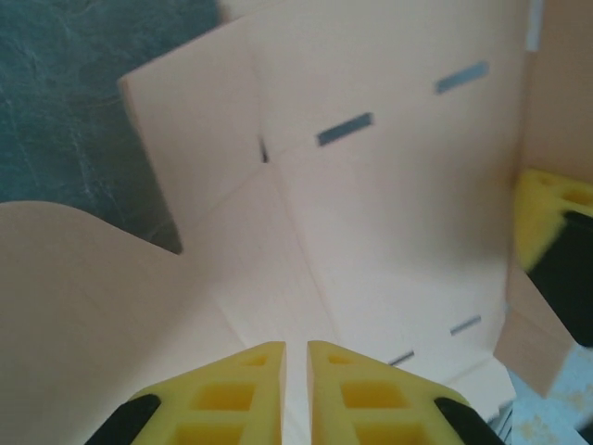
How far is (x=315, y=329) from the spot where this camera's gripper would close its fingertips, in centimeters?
6.9

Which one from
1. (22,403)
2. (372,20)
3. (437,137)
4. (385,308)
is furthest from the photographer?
(385,308)

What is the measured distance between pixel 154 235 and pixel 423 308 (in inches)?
5.38

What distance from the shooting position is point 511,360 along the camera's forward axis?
215mm

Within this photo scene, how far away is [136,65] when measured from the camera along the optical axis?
107 millimetres

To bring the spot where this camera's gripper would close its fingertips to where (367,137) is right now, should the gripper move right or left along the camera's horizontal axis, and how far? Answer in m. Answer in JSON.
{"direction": "right", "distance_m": 0.026}

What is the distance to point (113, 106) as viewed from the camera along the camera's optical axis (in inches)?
4.07

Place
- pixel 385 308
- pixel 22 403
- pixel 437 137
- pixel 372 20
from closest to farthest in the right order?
pixel 22 403, pixel 372 20, pixel 437 137, pixel 385 308

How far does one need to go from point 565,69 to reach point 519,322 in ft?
0.45

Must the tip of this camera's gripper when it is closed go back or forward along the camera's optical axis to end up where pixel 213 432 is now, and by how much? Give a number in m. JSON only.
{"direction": "back", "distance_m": 0.035}

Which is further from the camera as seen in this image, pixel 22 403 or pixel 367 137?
pixel 367 137

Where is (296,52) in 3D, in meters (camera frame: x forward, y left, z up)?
(0.108, -0.001, 0.051)

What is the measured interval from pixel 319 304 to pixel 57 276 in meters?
0.10

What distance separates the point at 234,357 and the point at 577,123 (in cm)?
13.7

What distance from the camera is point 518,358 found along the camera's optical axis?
0.690 ft

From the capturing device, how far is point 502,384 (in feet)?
0.81

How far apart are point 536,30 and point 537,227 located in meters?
0.07

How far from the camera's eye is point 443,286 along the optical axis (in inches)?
7.14

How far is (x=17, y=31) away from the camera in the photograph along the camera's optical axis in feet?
0.28

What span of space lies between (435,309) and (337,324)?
0.188 ft

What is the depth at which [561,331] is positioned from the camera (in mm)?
176

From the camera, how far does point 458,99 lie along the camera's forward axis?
133mm

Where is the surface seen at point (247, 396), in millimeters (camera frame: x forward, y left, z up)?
(68, 8, -32)

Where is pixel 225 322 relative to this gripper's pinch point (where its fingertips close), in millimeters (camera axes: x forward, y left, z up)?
(41, 26, -2)

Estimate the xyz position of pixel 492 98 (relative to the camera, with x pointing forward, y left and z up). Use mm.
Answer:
(137, -76, 47)

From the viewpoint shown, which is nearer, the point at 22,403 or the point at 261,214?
the point at 22,403

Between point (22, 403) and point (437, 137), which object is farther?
point (437, 137)
